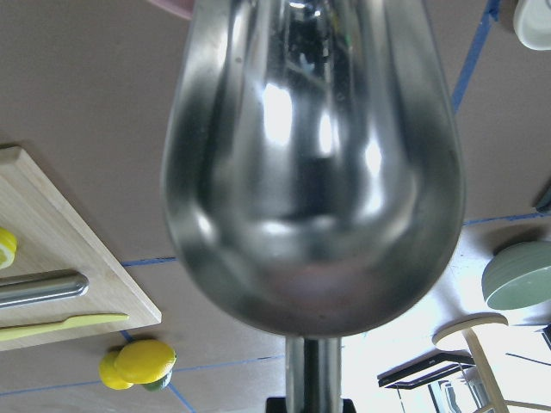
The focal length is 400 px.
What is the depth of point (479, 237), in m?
0.517
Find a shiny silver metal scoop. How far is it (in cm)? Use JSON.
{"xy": [312, 175], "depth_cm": 9.3}
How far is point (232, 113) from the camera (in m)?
0.099
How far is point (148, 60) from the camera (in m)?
0.269
